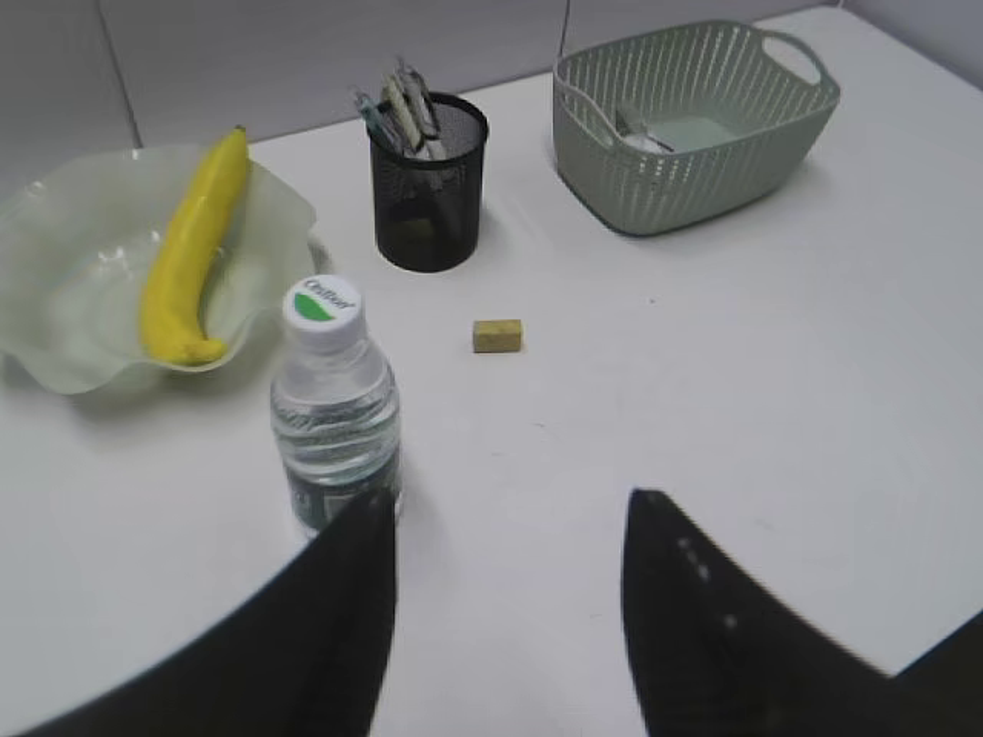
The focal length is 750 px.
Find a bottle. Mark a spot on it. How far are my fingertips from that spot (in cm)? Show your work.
Where the fingertips would meet: at (509, 563), depth ≈ 12.0 cm
Bottle: at (332, 392), depth ≈ 31.7 cm
Forward = object depth - fingertip depth = 31.7 - 12.0 = 19.7 cm
Right of the fingertips ≈ -7.0 cm
Down from the fingertips ≈ -1.3 cm
Straight-line distance = sqrt(forward^2 + right^2 + down^2) = sqrt(19.7^2 + (-7.0)^2 + (-1.3)^2) = 20.9 cm
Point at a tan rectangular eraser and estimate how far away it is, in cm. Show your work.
Pixel: (496, 337)
Opposite edges: (473, 336), (521, 336)
Size in the image = 521 - 473 = 48 px
True size ≈ 3.1 cm
Distance from the camera = focal length * true size / size in the image = 750 * 3.1 / 48 = 48.4 cm
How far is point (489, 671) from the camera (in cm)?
37.5
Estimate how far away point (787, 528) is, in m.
0.434
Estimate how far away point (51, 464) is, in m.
0.435
